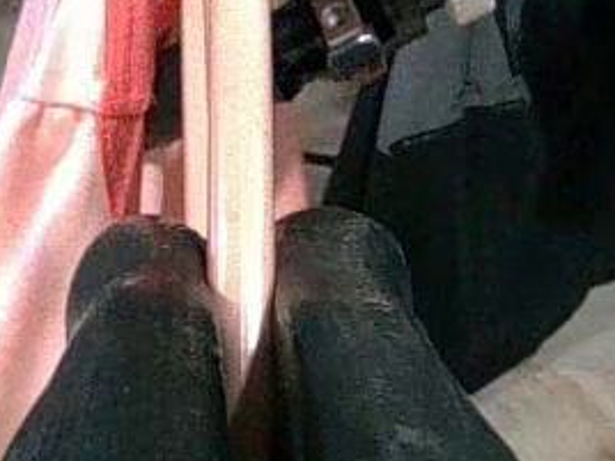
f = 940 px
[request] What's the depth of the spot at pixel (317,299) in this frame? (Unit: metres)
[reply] The depth is 0.076 meters.
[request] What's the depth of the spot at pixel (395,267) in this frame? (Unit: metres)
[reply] The depth is 0.085 meters.
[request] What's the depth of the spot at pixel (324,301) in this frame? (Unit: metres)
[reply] The depth is 0.075 meters.
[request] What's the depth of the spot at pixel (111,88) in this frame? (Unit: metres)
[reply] The depth is 0.128 meters.
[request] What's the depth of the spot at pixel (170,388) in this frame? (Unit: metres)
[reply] The depth is 0.065 meters.
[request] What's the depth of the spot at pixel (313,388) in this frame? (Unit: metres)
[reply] The depth is 0.068 meters.
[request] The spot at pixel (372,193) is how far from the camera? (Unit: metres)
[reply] 0.864 meters or so.
